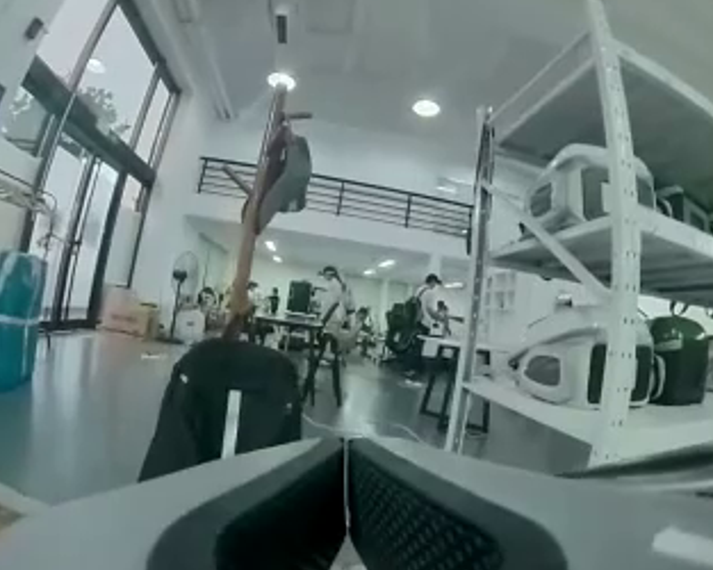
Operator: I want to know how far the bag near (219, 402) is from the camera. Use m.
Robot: Roughly 0.64 meters.
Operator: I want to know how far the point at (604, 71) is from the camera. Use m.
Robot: Roughly 0.57 meters.
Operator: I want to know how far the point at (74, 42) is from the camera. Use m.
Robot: Roughly 2.57 meters.
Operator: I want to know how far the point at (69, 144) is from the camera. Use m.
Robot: Roughly 3.12 meters.
